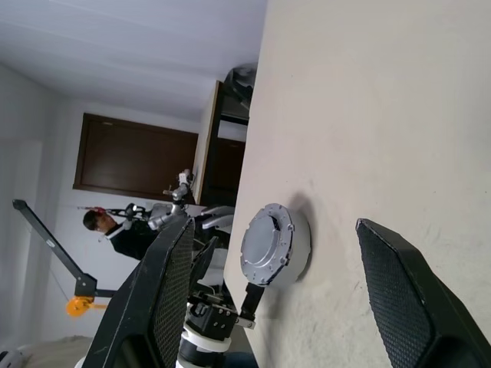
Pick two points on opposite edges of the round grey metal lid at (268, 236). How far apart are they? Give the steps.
Physical size: about 8.9 cm
Endpoints: (258, 284), (275, 204)
Apparent size = sqrt((275 - 258)^2 + (284 - 204)^2) = 82 px
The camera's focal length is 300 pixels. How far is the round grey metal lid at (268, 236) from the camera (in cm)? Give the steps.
Distance = focal length * physical size / apparent size = 300 * 8.9 / 82 = 32.6 cm
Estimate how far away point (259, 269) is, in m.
0.326
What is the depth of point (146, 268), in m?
0.074
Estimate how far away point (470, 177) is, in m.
0.151
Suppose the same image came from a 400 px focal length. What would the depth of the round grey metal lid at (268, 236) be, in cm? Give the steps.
Distance = focal length * physical size / apparent size = 400 * 8.9 / 82 = 43.4 cm
